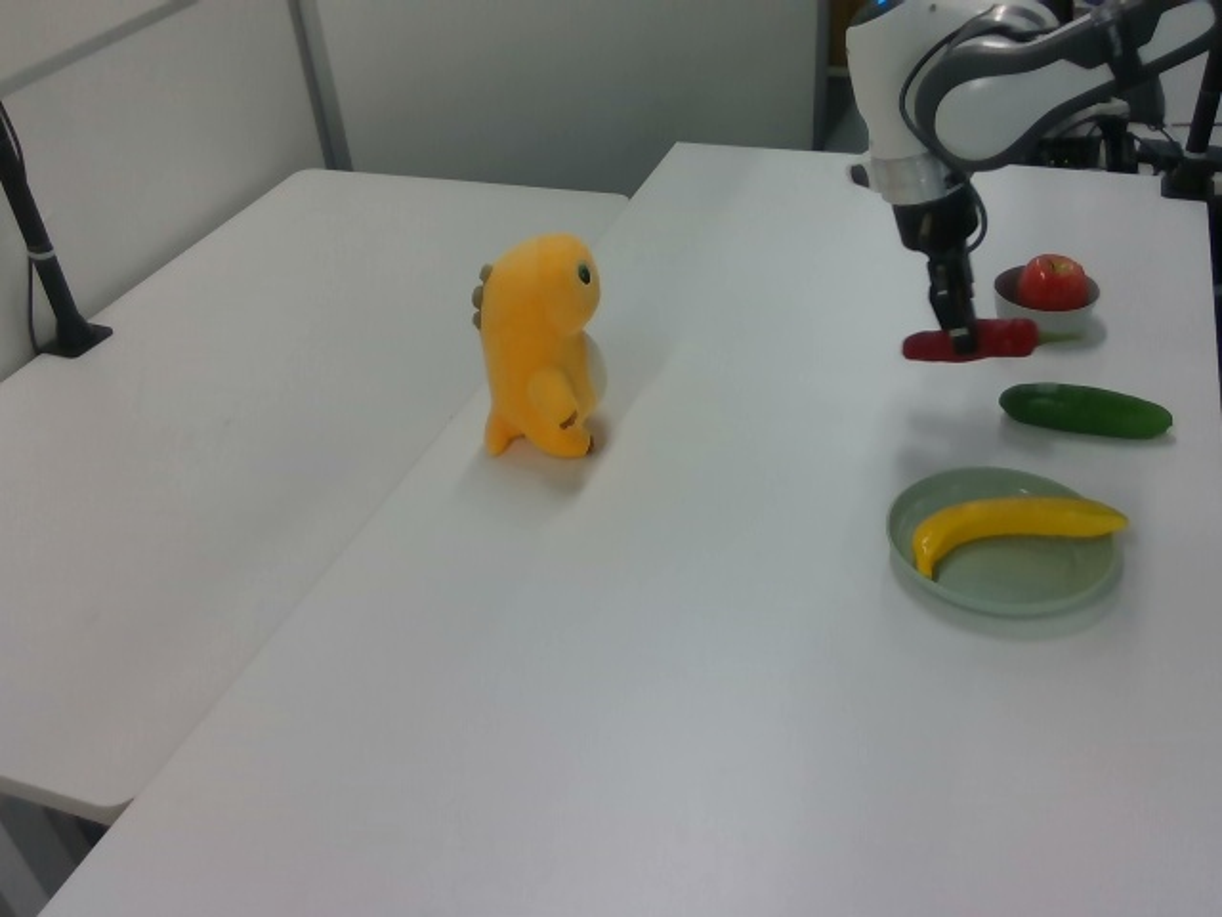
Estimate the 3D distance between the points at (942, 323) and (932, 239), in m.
0.086
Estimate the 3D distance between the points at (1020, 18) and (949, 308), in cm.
27.1
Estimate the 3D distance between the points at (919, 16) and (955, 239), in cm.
21.3
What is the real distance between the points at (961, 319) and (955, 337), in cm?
4.2
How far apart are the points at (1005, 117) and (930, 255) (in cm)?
21.6
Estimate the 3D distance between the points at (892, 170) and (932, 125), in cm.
12.9
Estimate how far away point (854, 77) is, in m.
1.044
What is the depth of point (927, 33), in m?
1.001
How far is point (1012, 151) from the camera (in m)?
0.939
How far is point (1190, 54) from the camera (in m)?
0.860
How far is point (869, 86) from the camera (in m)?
1.033
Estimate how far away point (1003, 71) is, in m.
0.904
